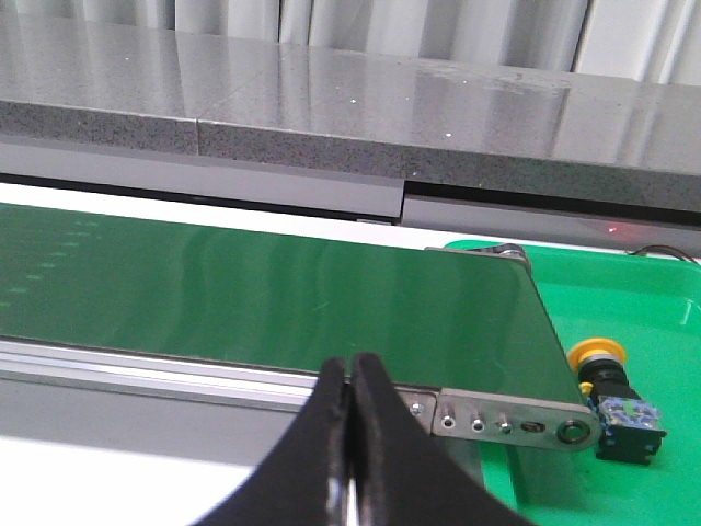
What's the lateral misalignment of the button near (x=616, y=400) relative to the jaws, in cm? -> 15.9 centimeters to the right
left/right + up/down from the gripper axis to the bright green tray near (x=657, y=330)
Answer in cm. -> 25.4 centimeters to the right, 15.0 centimeters down
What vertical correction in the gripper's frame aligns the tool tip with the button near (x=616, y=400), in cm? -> 13.0 centimeters down
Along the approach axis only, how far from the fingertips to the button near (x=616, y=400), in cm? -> Roughly 18.1 centimeters
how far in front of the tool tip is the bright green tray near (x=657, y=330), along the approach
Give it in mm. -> Roughly 305 millimeters
